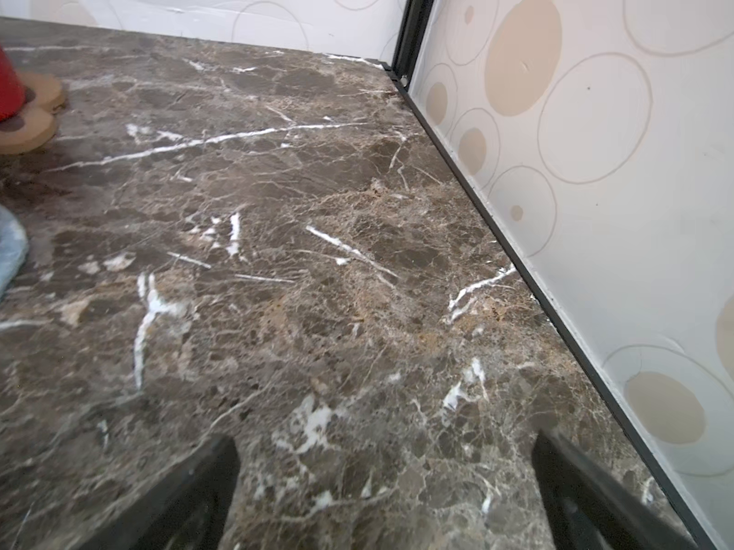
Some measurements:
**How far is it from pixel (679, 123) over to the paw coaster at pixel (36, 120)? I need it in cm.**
Straight line: 49.0 centimetres.

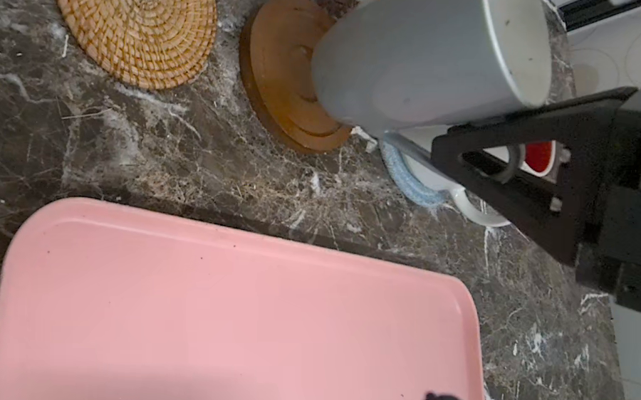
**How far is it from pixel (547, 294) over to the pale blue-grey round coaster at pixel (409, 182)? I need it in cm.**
Straight line: 25.2 centimetres.

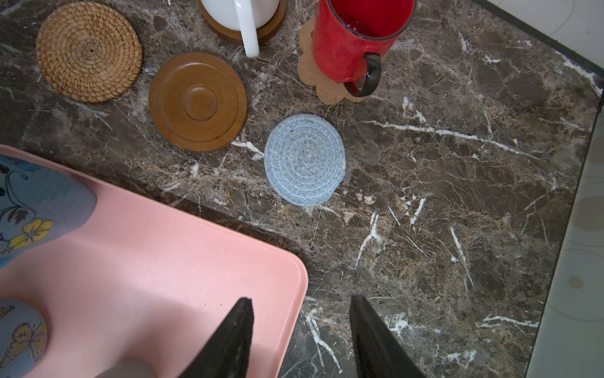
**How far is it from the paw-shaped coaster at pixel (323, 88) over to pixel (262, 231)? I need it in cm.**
Straight line: 18.6 centimetres.

